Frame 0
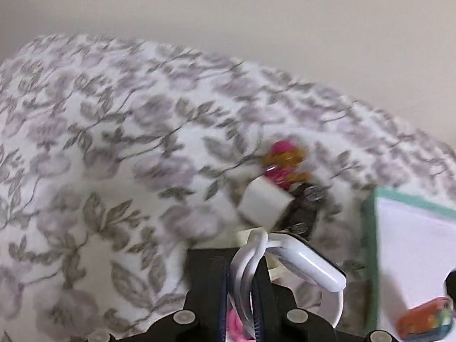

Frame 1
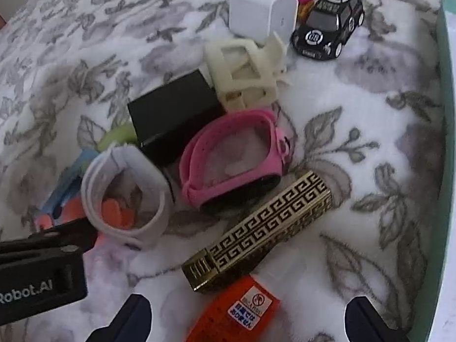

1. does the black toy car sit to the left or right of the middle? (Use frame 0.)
Right.
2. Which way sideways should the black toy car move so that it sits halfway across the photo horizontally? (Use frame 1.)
Left.
